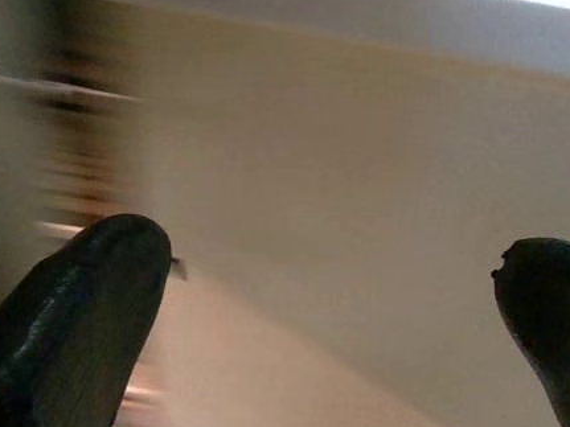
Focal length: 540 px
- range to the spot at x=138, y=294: 9.1 cm
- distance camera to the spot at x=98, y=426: 7.6 cm
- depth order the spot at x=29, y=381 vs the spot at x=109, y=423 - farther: The spot at x=109, y=423
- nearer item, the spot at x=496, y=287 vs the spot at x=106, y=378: The spot at x=106, y=378
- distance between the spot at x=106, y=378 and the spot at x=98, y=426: 0.6 cm
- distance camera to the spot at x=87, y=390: 7.1 cm
